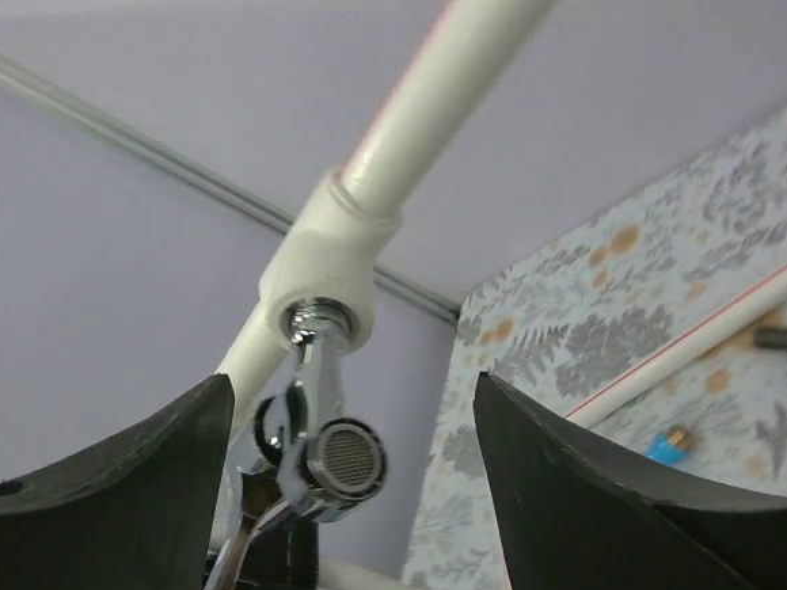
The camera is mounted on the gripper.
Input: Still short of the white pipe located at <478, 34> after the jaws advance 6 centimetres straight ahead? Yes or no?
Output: Yes
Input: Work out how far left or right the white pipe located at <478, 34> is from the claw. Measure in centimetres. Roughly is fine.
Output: Approximately 4 centimetres right.
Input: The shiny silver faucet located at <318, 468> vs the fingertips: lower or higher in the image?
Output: In the image, the shiny silver faucet located at <318, 468> appears lower than the fingertips.
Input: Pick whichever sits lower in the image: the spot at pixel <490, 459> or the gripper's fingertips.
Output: In the image, the spot at pixel <490, 459> appears lower than the gripper's fingertips.
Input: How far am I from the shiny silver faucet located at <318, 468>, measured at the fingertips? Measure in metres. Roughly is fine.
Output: It's 0.04 metres.
